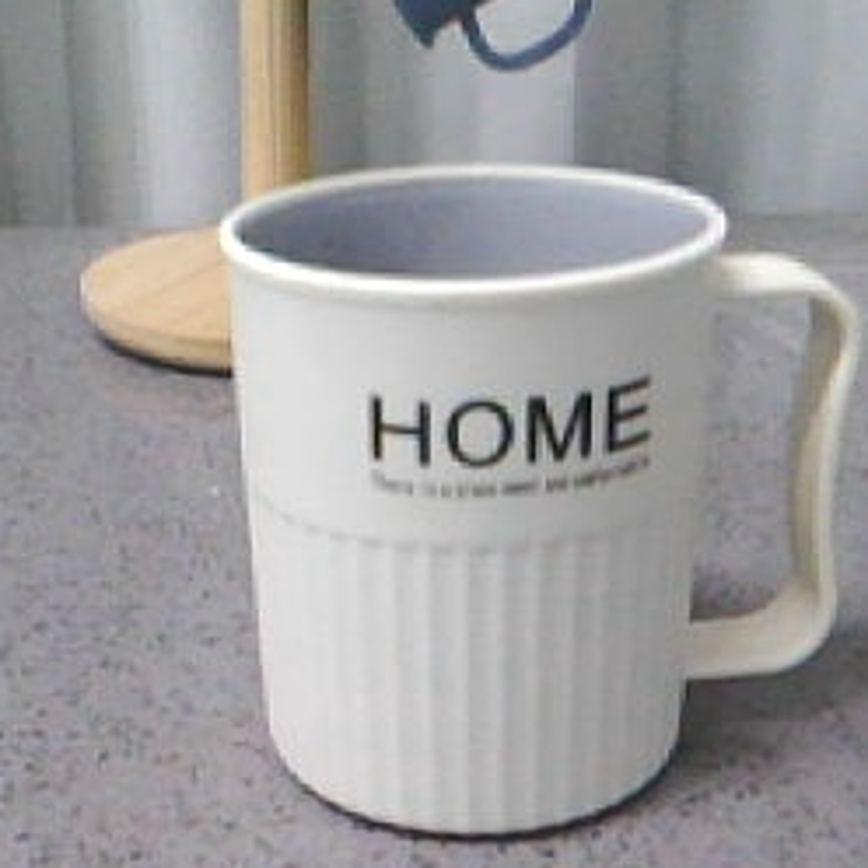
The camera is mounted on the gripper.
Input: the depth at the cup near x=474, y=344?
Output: Approx. 23.7 cm.
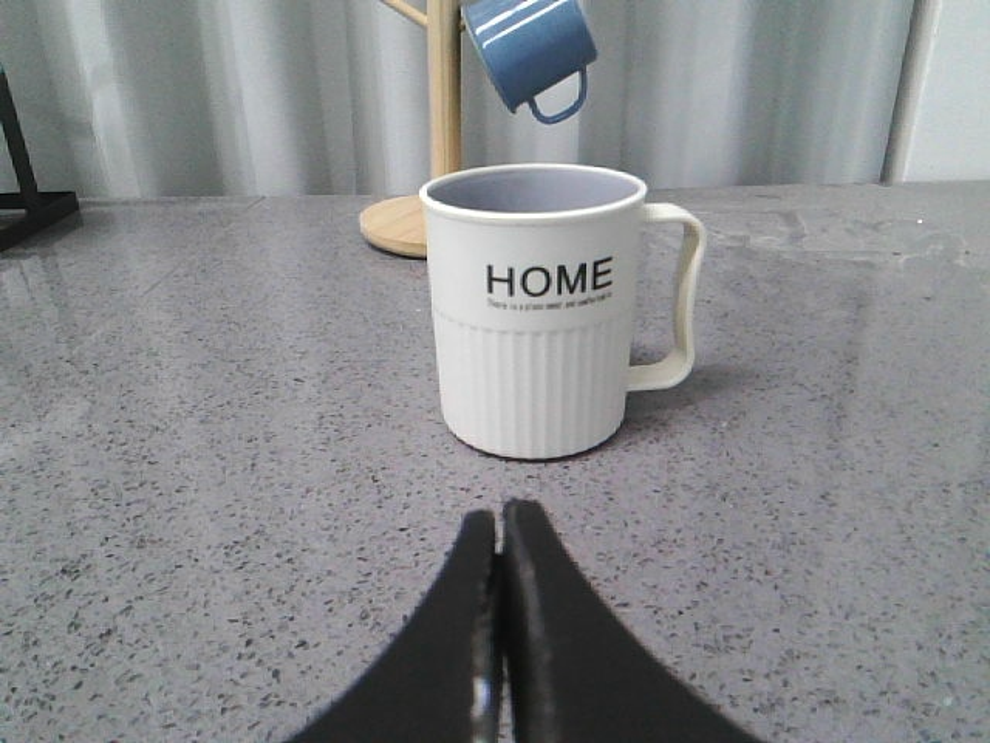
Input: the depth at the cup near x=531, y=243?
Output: Approx. 23.6 cm.
